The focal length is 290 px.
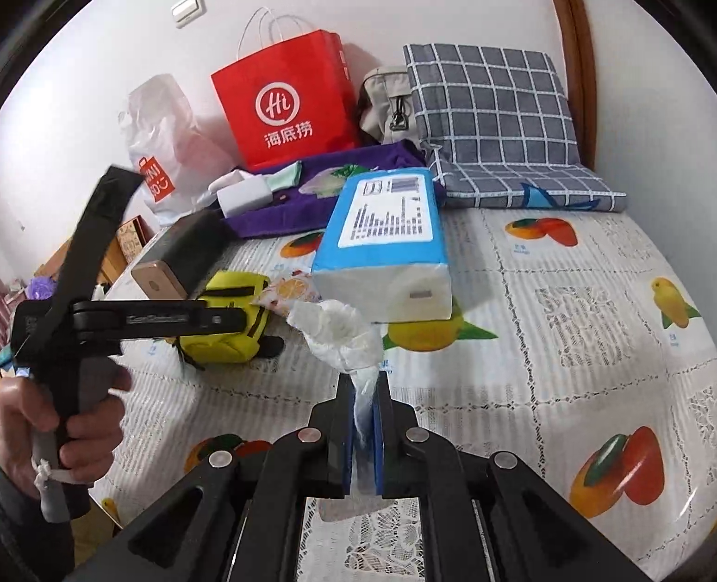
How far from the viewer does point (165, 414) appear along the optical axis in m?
0.186

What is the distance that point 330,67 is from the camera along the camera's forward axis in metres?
0.370

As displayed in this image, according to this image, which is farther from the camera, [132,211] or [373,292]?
[132,211]

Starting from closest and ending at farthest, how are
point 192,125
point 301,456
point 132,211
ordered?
point 301,456, point 192,125, point 132,211

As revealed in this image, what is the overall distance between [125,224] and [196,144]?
0.578 m

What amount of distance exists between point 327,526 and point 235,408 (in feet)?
0.356

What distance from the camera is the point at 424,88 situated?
12.97 inches

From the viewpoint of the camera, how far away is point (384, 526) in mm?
108

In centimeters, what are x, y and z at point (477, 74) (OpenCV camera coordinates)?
(17.9, -33.4, 31.2)

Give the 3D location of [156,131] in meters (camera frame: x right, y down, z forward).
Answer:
(-0.386, -0.312, 0.379)

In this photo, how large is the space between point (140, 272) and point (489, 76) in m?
0.560

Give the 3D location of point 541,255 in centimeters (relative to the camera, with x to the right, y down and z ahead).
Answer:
(17.1, -3.6, 22.5)

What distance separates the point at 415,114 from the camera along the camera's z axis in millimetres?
357

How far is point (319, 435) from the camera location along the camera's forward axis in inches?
2.73

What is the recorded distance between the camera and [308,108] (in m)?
0.422

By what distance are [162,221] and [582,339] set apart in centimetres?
77.0

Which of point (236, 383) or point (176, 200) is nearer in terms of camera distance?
point (236, 383)

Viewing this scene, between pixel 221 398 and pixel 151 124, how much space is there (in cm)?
53.0

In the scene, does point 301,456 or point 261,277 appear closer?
point 301,456

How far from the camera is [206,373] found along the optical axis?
21.0cm

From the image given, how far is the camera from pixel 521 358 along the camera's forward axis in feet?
0.528

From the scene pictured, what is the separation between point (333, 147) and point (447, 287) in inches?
15.90

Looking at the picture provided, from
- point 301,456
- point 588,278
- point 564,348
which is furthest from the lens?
point 588,278
